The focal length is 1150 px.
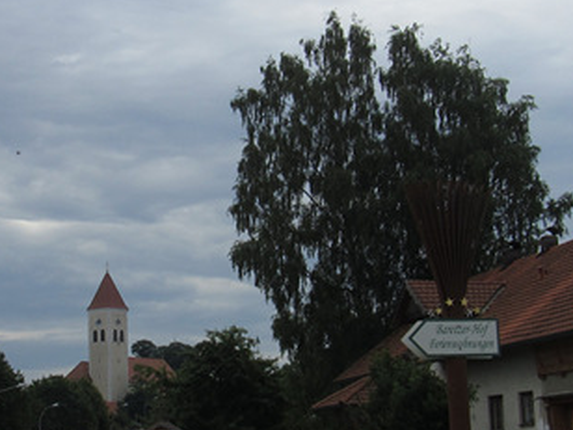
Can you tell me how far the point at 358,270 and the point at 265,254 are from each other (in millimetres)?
3412

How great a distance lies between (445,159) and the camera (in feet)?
134

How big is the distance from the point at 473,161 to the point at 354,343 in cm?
756

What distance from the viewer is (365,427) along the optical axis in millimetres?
22953

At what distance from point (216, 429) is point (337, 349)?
679cm

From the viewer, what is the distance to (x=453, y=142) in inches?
1597

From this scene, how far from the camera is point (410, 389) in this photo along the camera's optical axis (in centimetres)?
2188

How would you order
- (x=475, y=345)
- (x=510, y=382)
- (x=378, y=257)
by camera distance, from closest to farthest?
(x=475, y=345) → (x=510, y=382) → (x=378, y=257)

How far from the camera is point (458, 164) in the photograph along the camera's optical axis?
41.0m

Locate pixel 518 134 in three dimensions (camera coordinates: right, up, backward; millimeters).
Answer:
(8705, 2997, -42722)

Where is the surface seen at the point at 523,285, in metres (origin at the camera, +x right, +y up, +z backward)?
(6.29, -1.89, -30.31)

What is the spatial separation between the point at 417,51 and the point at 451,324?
33386mm

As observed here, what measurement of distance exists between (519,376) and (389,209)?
1493 cm

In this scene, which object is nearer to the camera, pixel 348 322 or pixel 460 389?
pixel 460 389

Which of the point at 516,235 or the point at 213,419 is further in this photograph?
the point at 516,235

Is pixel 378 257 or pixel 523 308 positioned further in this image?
pixel 378 257

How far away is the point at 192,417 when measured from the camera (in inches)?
1357

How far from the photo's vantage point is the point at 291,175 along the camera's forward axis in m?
40.5

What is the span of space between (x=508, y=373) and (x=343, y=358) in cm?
1357

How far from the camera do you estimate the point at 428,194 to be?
1059 cm

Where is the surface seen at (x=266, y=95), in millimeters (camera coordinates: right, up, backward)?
(-713, 4365, -42269)

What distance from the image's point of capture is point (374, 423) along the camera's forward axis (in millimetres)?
22540

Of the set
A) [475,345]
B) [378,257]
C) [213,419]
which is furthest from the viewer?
[378,257]
